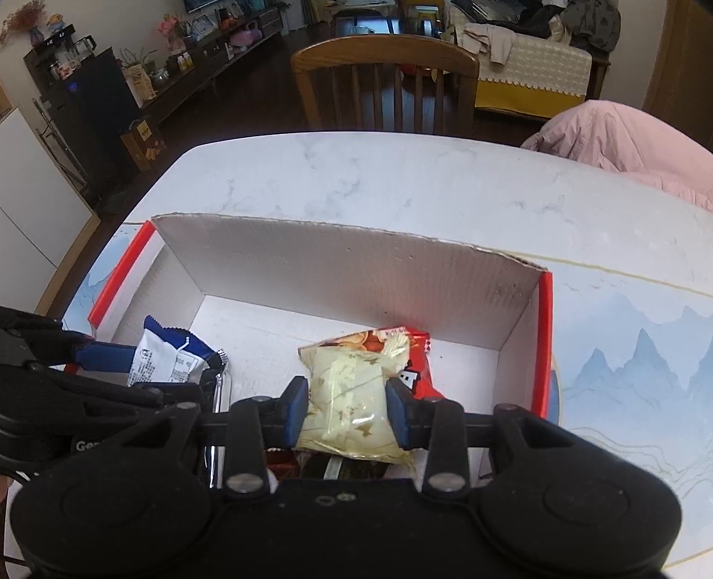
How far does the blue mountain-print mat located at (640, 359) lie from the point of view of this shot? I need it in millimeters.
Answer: about 227 mm
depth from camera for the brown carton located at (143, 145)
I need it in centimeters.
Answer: about 175.6 cm
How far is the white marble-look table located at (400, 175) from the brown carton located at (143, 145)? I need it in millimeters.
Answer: about 2132 mm
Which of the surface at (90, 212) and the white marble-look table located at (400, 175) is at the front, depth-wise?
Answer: the white marble-look table located at (400, 175)
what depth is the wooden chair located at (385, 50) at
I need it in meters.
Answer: about 0.664 m
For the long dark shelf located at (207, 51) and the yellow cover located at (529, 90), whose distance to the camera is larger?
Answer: the long dark shelf
